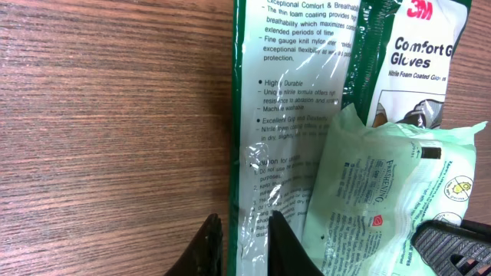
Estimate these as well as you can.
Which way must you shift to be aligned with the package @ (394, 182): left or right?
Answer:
Right.
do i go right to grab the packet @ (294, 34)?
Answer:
Yes.
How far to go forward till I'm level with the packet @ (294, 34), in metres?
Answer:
0.035 m.
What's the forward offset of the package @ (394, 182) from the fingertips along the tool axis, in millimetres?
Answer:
19 mm.
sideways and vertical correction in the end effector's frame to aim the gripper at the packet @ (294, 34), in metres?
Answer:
Right 0.020 m; up 0.066 m.
